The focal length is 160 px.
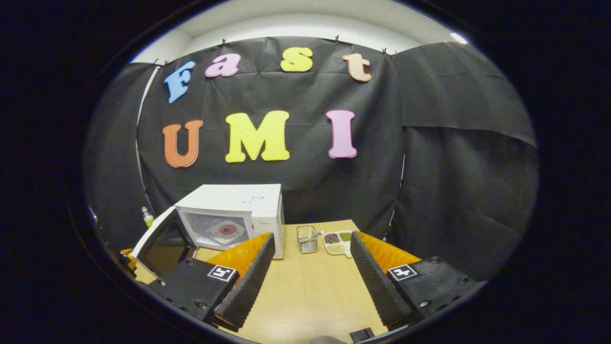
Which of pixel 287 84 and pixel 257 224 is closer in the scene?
pixel 257 224

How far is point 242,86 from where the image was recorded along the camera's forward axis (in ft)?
2.250

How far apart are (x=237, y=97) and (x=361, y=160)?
855 mm

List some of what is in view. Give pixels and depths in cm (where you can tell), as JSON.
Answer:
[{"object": "microwave", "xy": [239, 198], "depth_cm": 56.9}, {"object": "metal mesh cup", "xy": [306, 238]}, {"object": "open door", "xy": [162, 243]}]

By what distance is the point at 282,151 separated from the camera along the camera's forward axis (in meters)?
0.830

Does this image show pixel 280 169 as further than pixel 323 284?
Yes

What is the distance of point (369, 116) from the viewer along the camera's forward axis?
31.46 inches

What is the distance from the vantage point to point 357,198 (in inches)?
36.76

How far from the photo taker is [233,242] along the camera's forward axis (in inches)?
21.51

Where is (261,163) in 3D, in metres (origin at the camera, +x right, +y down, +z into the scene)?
(-0.250, -0.082, 0.834)

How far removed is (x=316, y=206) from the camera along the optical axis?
3.034 ft

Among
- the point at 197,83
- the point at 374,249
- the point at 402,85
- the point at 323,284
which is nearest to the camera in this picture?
the point at 374,249

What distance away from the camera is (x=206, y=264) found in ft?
0.222

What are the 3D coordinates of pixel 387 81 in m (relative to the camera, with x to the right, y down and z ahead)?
(0.563, -0.733, 0.735)

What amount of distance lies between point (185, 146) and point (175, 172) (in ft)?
0.733

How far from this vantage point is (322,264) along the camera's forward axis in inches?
19.20

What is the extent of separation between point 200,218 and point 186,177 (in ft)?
1.388

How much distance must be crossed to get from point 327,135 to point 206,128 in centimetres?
70.9
